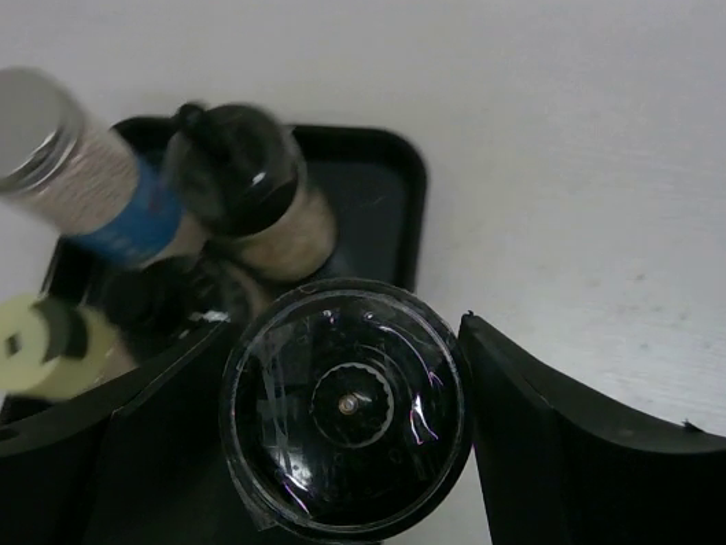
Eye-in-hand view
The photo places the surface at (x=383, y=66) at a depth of 39 cm.
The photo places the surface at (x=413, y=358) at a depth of 13 cm.
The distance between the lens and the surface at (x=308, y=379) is 13 cm.
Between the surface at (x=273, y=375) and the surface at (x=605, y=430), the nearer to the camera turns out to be the surface at (x=605, y=430).
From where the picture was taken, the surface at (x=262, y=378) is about 13 cm away.
